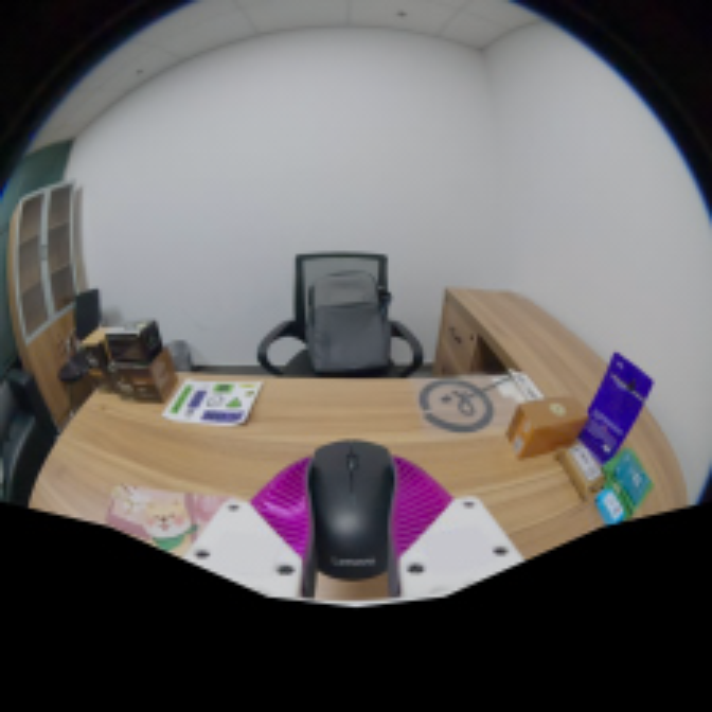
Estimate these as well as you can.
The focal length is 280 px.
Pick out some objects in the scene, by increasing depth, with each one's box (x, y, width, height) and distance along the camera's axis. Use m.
- brown cardboard box: [505, 397, 83, 61], 0.361 m
- black box: [105, 321, 57, 45], 0.423 m
- brown cardboard box: [114, 350, 64, 50], 0.473 m
- white sticker sheet: [162, 381, 99, 45], 0.512 m
- wooden cabinet: [432, 292, 77, 86], 1.080 m
- gray backpack: [305, 270, 86, 105], 1.098 m
- black office chair: [257, 251, 166, 127], 1.201 m

